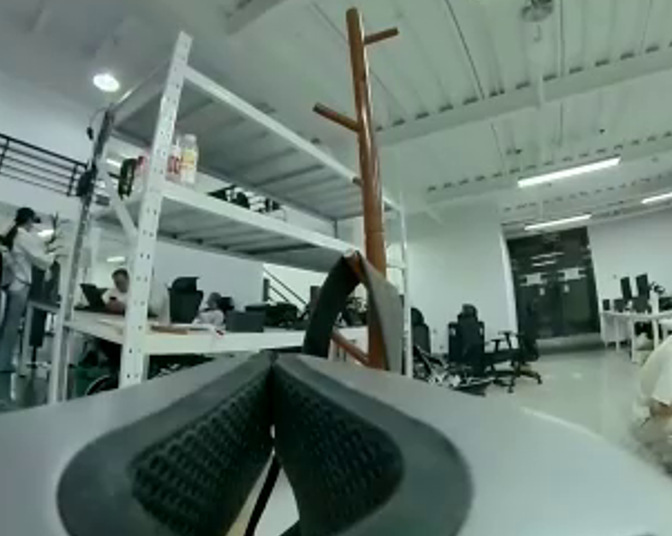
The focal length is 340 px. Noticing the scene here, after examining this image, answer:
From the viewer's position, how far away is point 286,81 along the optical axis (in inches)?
93.74

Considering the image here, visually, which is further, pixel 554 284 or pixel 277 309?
pixel 554 284

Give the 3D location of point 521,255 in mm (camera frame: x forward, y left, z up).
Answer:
(5688, -3180, 106)

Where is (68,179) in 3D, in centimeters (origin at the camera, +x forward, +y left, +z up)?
(354.6, 358.3, 103.4)

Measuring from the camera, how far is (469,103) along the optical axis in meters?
2.783

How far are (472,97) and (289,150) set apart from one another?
211.9 cm

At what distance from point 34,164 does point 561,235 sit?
26.698ft

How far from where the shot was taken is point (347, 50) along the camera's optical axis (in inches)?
81.80

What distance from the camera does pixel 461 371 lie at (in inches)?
110.02

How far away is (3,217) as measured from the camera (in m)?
3.046

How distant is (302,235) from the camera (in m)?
1.384

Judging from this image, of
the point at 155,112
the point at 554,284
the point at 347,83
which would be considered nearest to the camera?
the point at 155,112

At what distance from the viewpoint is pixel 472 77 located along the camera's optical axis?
2.432 meters

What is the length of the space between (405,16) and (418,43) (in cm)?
28.8

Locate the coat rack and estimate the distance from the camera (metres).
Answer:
[365,168], 0.554 metres

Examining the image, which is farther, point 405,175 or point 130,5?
point 405,175

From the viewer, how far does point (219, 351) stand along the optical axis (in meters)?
0.980

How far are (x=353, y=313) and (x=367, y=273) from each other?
4.874 ft
